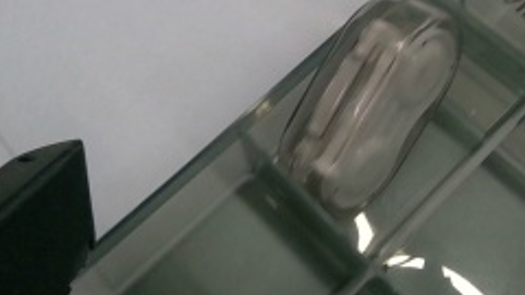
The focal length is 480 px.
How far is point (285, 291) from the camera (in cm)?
14.7
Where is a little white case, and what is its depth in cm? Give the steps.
Position in the image: (372, 97)
Edges: (312, 194), (430, 2)
Span in the image = √((430 - 312)² + (194 - 2)²) = 225 px
Physical span ≈ 5.8 cm
Depth = focal length × physical span / span in the image = 480 × 5.8 / 225 = 12.4 cm
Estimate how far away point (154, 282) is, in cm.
15.0
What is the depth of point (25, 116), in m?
0.172
